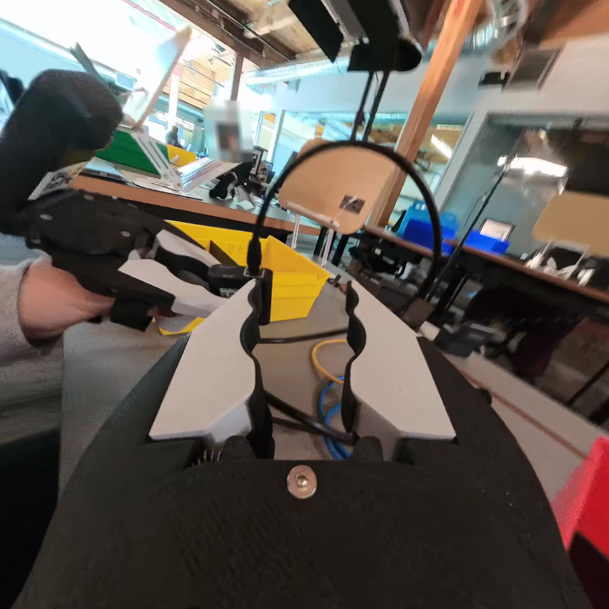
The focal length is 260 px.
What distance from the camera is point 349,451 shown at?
0.892ft

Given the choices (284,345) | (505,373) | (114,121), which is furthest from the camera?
(505,373)

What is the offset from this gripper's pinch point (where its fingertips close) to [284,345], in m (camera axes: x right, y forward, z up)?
(-0.032, 0.256, -0.079)

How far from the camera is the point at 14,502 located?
0.201 meters

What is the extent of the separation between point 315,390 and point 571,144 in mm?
4359

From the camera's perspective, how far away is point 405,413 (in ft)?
0.219

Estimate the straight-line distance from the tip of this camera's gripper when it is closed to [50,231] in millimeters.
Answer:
162

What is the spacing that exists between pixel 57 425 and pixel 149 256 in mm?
962

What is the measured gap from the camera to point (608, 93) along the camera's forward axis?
100.44 inches

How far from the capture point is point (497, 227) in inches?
89.84

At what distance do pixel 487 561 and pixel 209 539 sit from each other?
0.148ft

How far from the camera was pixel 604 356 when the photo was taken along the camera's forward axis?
2.748 meters

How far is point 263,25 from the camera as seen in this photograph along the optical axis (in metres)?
4.620

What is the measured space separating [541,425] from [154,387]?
1.991ft

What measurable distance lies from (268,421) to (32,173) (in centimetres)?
26.2

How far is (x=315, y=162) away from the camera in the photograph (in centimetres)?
79.4

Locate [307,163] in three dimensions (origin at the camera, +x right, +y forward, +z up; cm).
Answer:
(1.0, 81.2, 44.8)

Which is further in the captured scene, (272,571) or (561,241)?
(561,241)

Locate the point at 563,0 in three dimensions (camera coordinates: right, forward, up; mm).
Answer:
(2715, 2682, 3195)

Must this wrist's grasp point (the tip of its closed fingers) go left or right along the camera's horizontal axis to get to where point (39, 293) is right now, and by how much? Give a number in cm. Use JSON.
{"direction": "left", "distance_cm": 18.7}

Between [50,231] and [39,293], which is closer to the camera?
[50,231]

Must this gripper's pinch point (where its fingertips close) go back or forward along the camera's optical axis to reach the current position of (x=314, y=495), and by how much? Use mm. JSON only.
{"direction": "back", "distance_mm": 104}

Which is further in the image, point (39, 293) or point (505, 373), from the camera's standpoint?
point (505, 373)

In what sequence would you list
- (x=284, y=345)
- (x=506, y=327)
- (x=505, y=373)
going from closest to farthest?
(x=284, y=345), (x=505, y=373), (x=506, y=327)

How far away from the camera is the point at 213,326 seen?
98 mm

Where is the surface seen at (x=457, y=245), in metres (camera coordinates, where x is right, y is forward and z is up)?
(0.969, 1.617, 0.374)

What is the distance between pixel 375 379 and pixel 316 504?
0.038m
